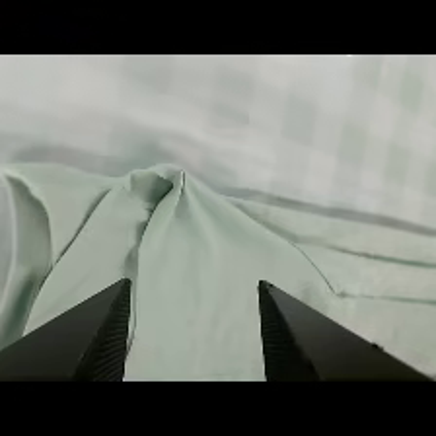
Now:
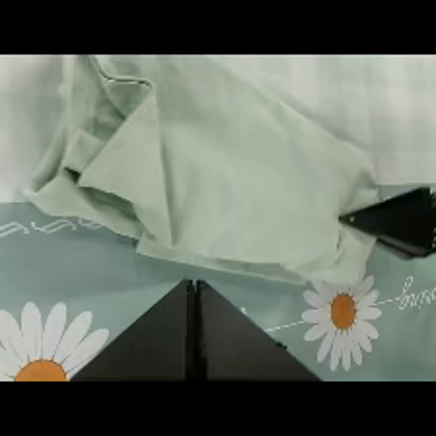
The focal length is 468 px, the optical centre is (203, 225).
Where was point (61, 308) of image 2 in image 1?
out of view
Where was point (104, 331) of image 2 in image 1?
out of view
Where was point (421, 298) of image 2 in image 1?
out of view
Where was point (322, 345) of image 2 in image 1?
out of view
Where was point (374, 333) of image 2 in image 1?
out of view
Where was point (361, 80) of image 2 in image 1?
out of view
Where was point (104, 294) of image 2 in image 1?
out of view
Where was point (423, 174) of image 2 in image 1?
out of view
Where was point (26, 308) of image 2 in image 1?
out of view
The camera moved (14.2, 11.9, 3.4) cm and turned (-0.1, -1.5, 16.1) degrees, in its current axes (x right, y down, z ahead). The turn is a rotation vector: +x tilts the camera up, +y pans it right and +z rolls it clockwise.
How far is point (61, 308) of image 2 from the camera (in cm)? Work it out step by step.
Same point in image 1: out of view, so can't triangulate
Depth by eye ≈ 33.9 cm
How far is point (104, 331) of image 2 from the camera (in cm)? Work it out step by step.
Same point in image 1: out of view, so can't triangulate
Depth by eye ≈ 35.5 cm
